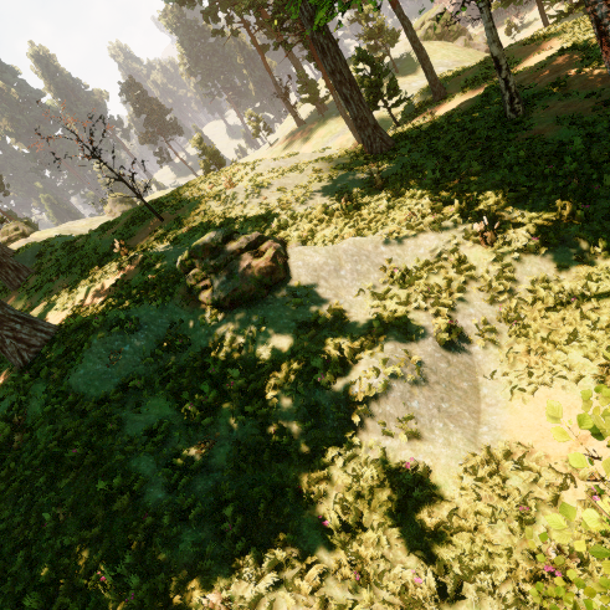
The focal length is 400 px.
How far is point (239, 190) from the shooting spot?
1698 cm

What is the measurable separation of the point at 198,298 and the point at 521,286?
8264mm

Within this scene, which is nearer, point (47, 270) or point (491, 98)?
point (491, 98)

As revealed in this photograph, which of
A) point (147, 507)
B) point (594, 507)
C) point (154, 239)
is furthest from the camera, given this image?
point (154, 239)

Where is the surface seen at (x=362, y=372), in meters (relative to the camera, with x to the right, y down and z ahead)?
(1.15, 1.34, 8.21)

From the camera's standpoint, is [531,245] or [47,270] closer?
[531,245]

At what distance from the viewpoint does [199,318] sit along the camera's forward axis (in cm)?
1109

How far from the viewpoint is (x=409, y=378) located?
8.16 m

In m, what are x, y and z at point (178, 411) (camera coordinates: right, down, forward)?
(-3.02, 2.51, 9.50)

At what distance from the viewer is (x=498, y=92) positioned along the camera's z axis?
17674mm

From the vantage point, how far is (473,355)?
29.2ft

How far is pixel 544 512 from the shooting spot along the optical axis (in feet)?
20.3

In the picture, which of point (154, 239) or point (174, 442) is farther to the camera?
point (154, 239)

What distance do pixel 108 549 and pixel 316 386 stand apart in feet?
15.5

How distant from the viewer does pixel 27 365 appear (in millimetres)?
12208

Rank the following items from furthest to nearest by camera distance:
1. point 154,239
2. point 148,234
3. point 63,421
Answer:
point 148,234 → point 154,239 → point 63,421

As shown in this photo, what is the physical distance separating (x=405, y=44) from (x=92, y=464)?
6376 cm

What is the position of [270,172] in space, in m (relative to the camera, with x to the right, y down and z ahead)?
(-1.82, -6.90, 20.09)

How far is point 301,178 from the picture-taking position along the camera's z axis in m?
17.9

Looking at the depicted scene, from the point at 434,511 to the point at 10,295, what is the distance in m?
24.3

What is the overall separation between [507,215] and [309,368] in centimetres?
678

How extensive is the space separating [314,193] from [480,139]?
21.6 ft

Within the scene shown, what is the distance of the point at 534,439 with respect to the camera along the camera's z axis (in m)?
7.20
